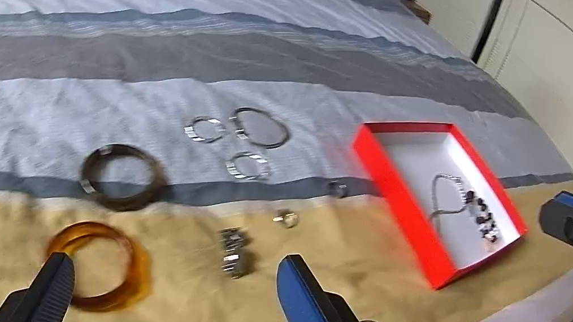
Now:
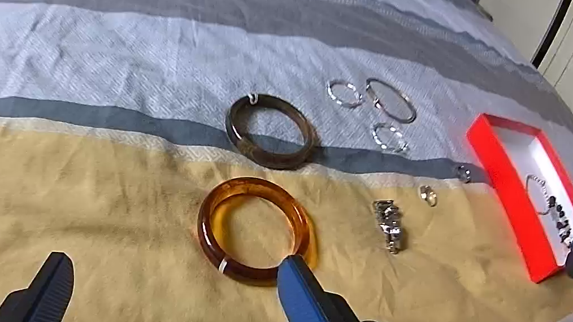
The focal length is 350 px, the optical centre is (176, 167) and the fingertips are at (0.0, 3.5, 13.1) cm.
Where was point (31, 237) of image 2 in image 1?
out of view
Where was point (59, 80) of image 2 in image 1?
out of view
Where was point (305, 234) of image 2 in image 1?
[136, 267]
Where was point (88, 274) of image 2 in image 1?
out of view
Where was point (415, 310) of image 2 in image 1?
out of view
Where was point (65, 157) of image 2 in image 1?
out of view
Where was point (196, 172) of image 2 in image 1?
[49, 219]
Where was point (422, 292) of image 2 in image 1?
[260, 314]
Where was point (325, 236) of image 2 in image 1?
[156, 268]
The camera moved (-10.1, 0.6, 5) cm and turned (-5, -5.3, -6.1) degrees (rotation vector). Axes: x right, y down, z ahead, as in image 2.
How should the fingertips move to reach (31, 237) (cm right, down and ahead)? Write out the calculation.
In image 1: out of view, so can't triangulate
Depth ~ 20.1 cm
Right of the camera ~ -9.0 cm
Down from the camera ~ 4.4 cm
Offset = (right, down, depth) - fingertips = (-9.0, 4.4, 20.1) - (0.0, 3.5, 13.1) = (-9.0, 0.9, 7.0) cm
Between the fingers? no
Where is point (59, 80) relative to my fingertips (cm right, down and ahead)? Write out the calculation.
In image 1: out of view, so can't triangulate
Depth ~ 28.9 cm
Right of the camera ~ -10.3 cm
Down from the camera ~ -7.7 cm
Offset = (right, down, depth) - fingertips = (-10.3, -7.7, 28.9) - (0.0, 3.5, 13.1) = (-10.3, -11.2, 15.8) cm
Between the fingers? no
